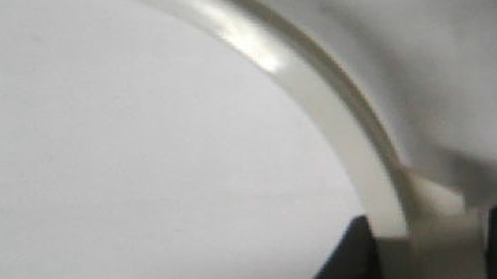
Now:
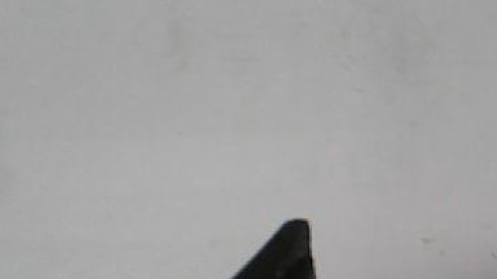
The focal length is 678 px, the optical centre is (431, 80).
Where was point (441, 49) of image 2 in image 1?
out of view
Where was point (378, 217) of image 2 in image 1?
hidden
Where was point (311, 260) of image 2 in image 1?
on the gripper
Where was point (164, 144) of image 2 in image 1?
out of view
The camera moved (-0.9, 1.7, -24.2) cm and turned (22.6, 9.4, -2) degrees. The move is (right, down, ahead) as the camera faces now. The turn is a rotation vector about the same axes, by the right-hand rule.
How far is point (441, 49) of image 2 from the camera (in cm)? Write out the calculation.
Same point in image 1: out of view, so can't triangulate
Depth ~ 38.7 cm
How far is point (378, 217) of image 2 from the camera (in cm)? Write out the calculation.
Same point in image 1: hidden, so can't triangulate
Depth ~ 35.6 cm
